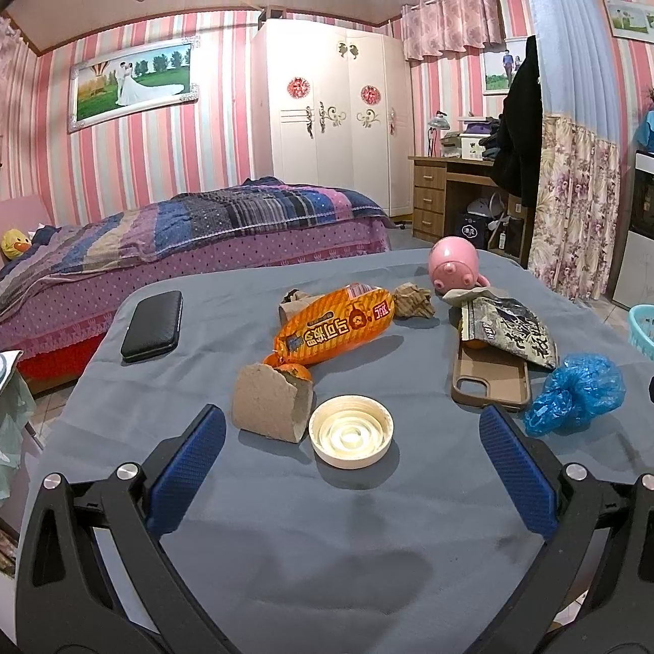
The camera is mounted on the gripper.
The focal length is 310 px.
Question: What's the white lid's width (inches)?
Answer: 2.4 inches

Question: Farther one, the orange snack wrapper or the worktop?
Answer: the orange snack wrapper

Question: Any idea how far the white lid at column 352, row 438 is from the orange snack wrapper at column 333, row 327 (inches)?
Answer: 5.3 inches

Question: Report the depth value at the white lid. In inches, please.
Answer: 8.7 inches

